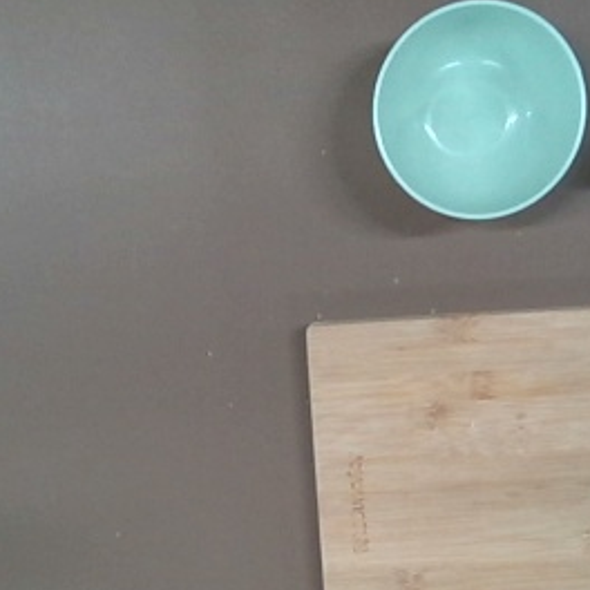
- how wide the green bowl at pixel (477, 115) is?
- 11.9cm
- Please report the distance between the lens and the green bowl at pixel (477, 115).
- 52.4cm
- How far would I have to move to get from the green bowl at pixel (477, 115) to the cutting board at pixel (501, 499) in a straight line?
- 24.6cm
